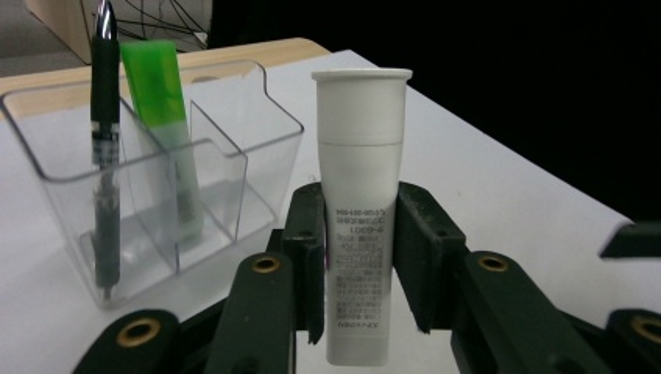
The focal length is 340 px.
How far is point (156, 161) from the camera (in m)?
0.139
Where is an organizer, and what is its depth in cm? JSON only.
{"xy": [242, 186], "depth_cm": 19.6}
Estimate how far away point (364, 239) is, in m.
0.092
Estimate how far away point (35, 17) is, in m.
1.668
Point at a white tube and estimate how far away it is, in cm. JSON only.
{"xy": [360, 94], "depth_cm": 8.2}
